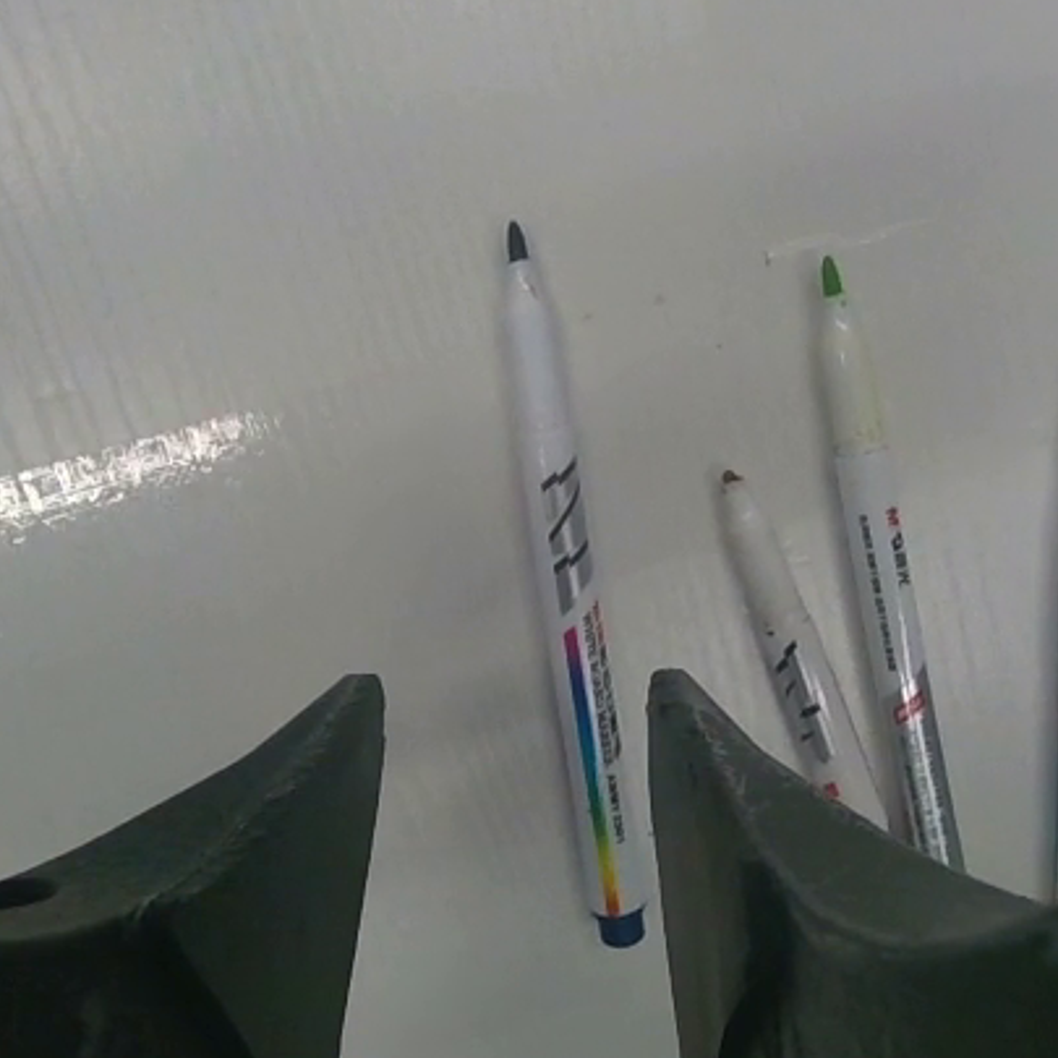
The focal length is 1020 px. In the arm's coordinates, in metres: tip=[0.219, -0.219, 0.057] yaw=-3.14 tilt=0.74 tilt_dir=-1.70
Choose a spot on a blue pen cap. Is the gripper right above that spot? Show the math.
Blue pen cap: at (623, 931)
Where the gripper would land: (496, 633)
Offset right in the picture ≈ 0.024 m
Offset up in the picture ≈ -0.058 m
Picture right, in the arm's axes = (cos(yaw), sin(yaw)) = (cos(-3.14), sin(-3.14)) = (-1.000, -0.002)
Picture up, in the arm's axes = (-sin(yaw), cos(yaw)) = (0.002, -1.000)
Move = offset right × picture right + offset up × picture up = 0.024 × (-1.000, -0.002) + (-0.058) × (0.002, -1.000) = (-0.024, 0.058) m
Goal = tip + move = (0.219, -0.219) + (-0.024, 0.058) = (0.195, -0.161) m
Length of the move = √((-0.024)² + 0.058²) = 0.063 m
Lined up (within 0.02 m)? 0.063 ≥ 0.02, so no
